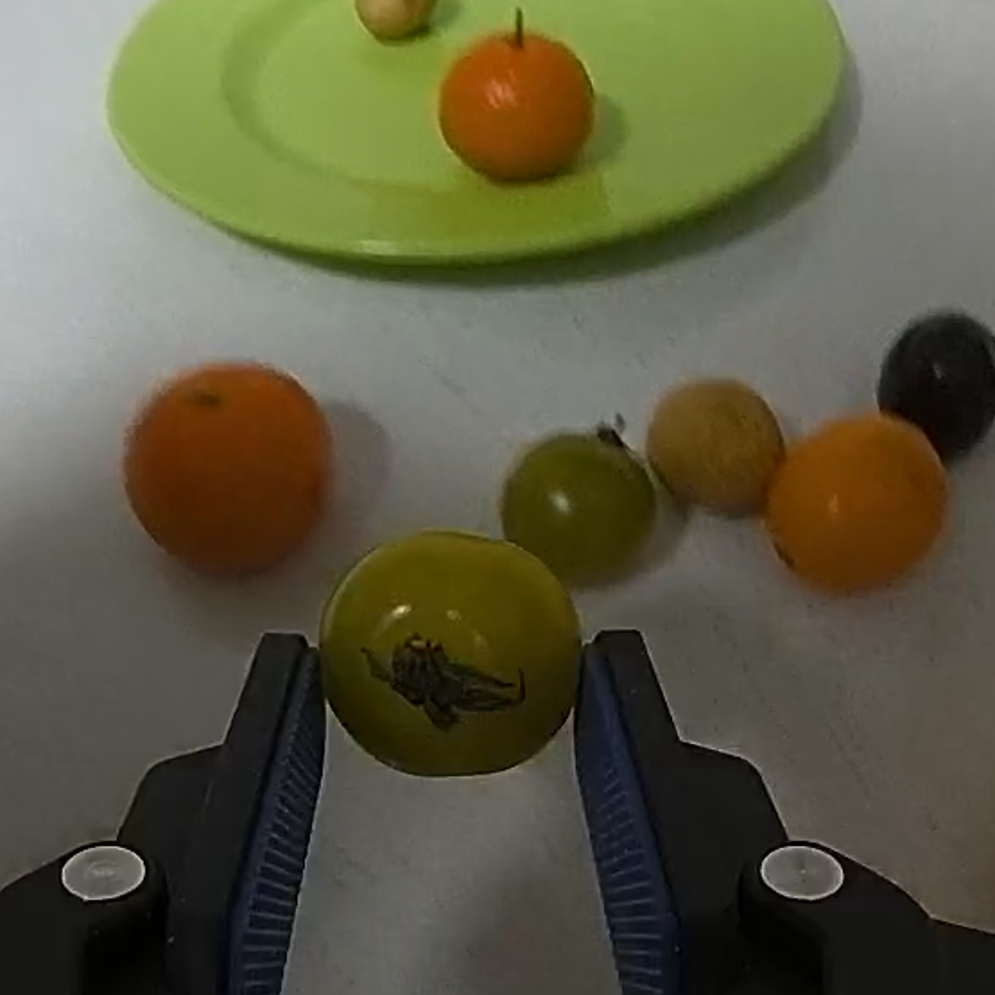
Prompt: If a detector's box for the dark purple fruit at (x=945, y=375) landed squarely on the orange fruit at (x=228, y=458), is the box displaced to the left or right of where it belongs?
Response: Left.

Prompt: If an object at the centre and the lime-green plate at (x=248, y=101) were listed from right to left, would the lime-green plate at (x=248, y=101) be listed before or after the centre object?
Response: After.

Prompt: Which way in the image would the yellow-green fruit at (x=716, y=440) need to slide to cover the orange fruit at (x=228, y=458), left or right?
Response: Left.

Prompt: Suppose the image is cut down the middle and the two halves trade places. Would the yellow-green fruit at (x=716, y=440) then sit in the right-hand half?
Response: No.

